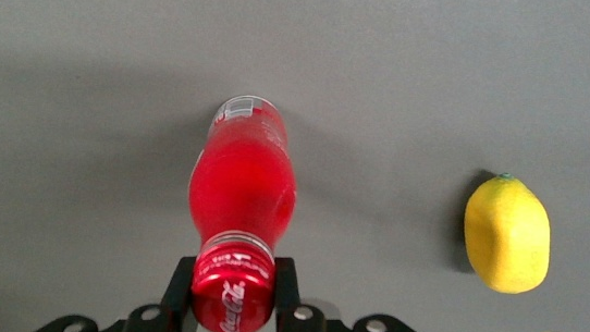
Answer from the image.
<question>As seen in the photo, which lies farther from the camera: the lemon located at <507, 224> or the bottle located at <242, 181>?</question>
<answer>The lemon</answer>
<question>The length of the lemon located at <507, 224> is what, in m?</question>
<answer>0.083 m</answer>
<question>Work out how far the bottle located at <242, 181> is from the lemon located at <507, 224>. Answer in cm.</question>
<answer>20.9 cm</answer>
